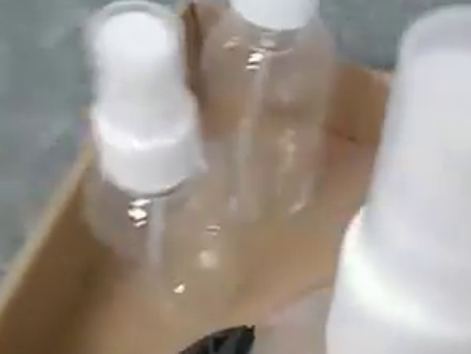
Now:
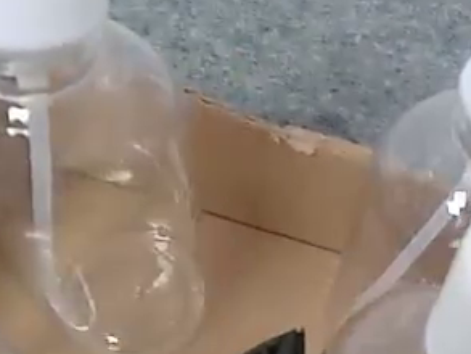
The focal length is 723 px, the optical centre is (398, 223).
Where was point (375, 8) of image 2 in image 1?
out of view
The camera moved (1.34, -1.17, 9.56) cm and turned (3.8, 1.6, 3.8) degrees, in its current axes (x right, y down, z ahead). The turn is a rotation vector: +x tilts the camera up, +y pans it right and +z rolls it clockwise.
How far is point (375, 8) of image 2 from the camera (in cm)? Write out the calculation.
Match in image 1: out of view, so can't triangulate
Estimated depth ≈ 36.7 cm
